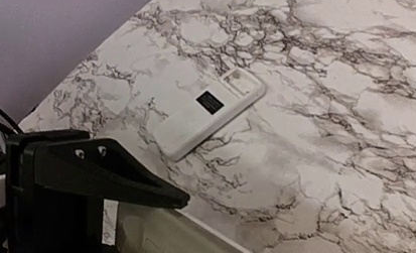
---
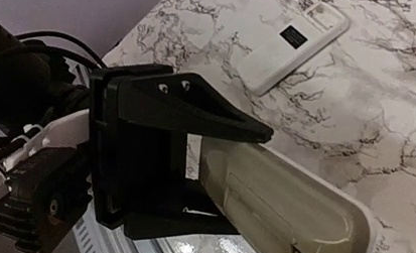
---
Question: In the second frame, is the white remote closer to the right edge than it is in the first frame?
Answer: yes

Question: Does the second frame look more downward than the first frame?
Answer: yes

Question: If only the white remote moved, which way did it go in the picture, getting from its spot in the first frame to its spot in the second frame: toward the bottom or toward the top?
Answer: toward the top

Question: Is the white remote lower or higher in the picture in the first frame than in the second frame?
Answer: lower

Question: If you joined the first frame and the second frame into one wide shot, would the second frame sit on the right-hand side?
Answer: no

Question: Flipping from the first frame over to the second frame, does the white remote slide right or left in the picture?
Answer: right

